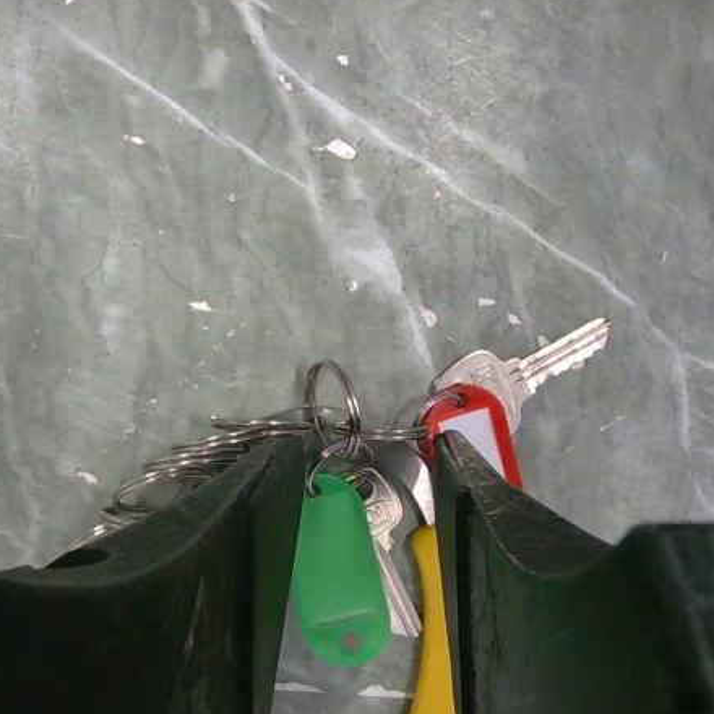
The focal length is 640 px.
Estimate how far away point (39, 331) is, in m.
0.139
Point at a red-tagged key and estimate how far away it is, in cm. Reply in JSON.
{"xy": [479, 416], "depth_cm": 16.5}
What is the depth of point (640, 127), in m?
0.169
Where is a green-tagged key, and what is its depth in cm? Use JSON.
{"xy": [338, 580], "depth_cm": 14.7}
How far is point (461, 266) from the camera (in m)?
0.162
